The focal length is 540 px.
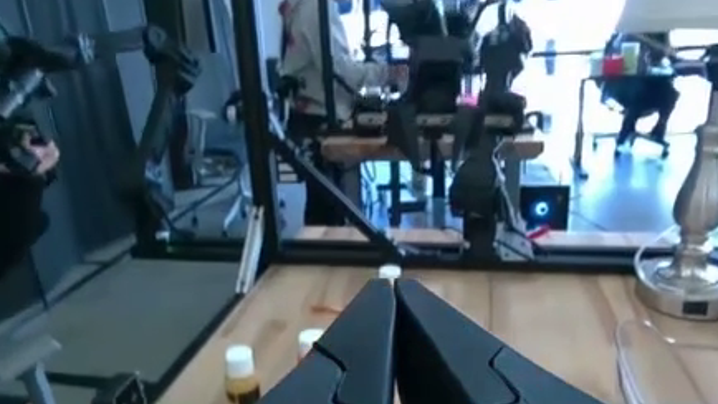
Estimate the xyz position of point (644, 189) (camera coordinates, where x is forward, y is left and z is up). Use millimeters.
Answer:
(3599, -1901, 81)

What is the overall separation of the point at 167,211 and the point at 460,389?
39.89 inches

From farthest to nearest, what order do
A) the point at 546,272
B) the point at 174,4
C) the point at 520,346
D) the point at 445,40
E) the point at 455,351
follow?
1. the point at 174,4
2. the point at 546,272
3. the point at 520,346
4. the point at 445,40
5. the point at 455,351

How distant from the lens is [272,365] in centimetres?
65.3

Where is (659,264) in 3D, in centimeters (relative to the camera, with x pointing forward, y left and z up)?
(78.3, -43.7, -9.1)

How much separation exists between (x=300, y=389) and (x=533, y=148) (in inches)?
73.00

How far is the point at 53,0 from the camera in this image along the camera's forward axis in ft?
9.083

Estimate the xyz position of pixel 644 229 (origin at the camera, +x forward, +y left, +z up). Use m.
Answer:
(2.931, -1.551, -0.150)

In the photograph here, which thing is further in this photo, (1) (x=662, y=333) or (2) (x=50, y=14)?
(2) (x=50, y=14)

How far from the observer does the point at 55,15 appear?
9.118 feet

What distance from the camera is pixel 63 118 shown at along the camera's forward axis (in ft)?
9.809

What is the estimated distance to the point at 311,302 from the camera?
80.4cm

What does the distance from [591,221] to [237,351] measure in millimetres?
2940

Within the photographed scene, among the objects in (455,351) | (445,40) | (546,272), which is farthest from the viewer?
(546,272)

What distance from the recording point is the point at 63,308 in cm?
261.0

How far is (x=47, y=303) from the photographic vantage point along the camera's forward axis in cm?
273.8

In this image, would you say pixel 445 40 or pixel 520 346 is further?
pixel 520 346

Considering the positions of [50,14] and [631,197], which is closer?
[50,14]

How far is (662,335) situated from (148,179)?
828mm

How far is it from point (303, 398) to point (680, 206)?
79.5cm

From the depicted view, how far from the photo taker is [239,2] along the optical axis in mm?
826

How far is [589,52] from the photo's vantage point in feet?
13.082

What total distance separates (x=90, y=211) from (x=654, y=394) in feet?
10.684
